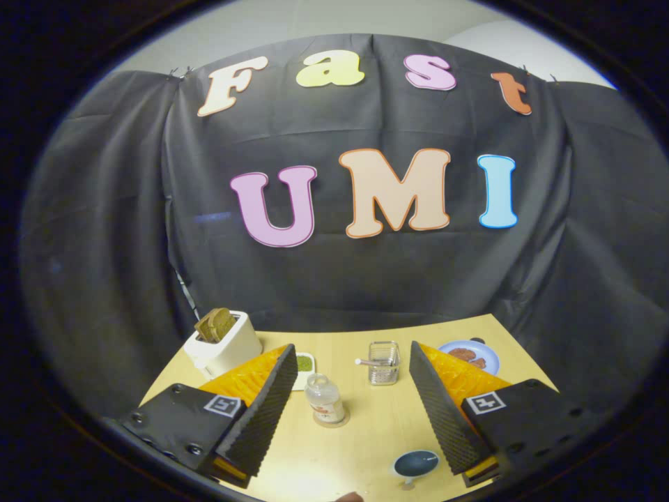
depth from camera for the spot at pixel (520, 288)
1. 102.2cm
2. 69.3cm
2
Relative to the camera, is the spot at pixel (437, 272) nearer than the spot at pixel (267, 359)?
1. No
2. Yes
1
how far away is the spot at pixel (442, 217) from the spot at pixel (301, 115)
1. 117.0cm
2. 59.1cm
2
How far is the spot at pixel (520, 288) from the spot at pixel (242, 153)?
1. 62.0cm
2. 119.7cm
2
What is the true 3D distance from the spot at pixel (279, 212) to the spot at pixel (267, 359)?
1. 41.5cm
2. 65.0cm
2
